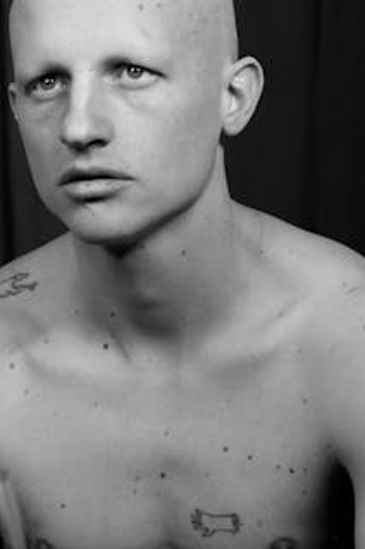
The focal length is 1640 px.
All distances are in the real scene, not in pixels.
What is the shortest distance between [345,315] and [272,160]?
56.4 inches

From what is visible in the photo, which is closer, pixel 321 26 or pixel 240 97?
pixel 240 97

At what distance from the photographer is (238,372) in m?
1.76

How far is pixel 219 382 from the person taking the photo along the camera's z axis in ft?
5.79

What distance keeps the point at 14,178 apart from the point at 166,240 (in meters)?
1.27

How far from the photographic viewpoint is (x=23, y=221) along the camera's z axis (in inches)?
116

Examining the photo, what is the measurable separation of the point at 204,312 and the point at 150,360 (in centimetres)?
8

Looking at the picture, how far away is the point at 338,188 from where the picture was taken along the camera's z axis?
3192 millimetres

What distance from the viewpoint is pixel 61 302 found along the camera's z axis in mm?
1847

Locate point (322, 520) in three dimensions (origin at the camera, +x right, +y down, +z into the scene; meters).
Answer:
(0.15, 0.26, 1.74)

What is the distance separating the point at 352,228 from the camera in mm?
3197

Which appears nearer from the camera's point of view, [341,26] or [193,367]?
[193,367]

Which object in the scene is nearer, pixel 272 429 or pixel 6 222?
pixel 272 429

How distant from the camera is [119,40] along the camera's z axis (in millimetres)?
1582

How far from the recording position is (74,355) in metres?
1.82

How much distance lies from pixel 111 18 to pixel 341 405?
454 millimetres

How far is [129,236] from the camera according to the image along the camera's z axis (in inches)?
63.2

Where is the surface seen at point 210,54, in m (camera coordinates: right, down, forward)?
(0.03, -0.22, 1.67)

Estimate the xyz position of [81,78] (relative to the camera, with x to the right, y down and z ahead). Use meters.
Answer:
(-0.10, -0.19, 1.57)

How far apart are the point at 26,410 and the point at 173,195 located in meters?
0.33

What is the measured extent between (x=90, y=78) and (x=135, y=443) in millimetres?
418
